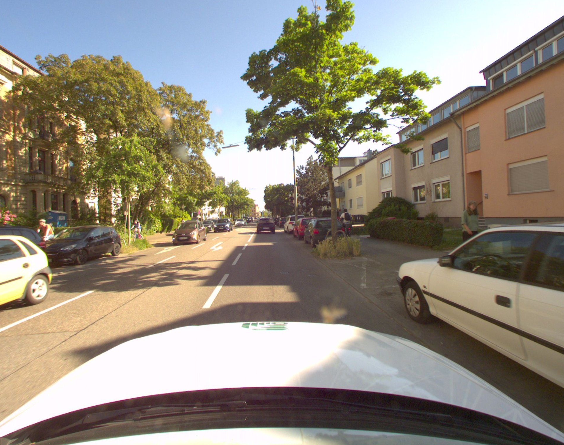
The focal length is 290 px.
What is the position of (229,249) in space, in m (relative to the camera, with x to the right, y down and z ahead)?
(-2.62, 1.31, 13.85)

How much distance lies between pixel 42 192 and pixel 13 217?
5745mm

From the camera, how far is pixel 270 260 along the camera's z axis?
10.3 metres

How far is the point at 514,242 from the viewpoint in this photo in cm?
275

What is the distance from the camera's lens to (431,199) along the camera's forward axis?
78.9 ft

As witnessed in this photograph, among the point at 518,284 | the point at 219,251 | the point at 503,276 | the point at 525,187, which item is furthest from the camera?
the point at 525,187

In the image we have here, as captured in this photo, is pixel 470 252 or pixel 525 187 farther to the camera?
pixel 525 187

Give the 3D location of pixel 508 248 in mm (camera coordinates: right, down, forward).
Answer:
(2021, 223, 2738)

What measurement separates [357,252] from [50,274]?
911 cm

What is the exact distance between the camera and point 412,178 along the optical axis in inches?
1051

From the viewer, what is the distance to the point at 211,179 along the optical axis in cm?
2858

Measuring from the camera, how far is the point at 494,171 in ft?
57.4

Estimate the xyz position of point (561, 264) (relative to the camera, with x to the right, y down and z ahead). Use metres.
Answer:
(2.27, 0.34, 2.52)

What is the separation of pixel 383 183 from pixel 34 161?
32.5 metres

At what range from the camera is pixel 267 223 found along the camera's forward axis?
26096 millimetres

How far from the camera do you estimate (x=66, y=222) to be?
22.0 meters

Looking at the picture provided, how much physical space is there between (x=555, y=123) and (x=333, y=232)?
1193 centimetres

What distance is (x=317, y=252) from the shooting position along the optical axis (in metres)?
11.4

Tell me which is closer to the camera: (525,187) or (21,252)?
(21,252)

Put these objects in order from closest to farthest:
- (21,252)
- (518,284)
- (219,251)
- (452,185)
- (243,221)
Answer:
1. (518,284)
2. (21,252)
3. (219,251)
4. (452,185)
5. (243,221)

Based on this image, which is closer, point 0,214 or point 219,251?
point 219,251

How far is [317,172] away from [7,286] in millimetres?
44843

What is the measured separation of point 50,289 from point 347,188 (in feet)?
146
